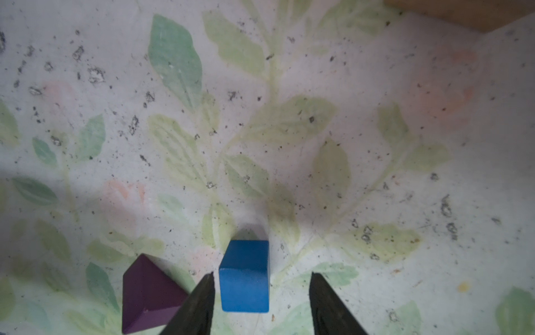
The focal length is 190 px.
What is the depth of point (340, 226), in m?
0.132
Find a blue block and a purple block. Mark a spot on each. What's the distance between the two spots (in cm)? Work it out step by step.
Blue block: pixel (244, 268), depth: about 11.3 cm
Purple block: pixel (153, 296), depth: about 13.3 cm
Gap in the image plane: about 7.2 cm
Depth gap = 13.3 - 11.3 = 2.0 cm
Distance = sqrt(gap in the image plane^2 + depth gap^2) = sqrt(7.2^2 + 2.0^2) = 7.5 cm
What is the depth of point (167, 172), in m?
0.133
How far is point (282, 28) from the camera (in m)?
0.109
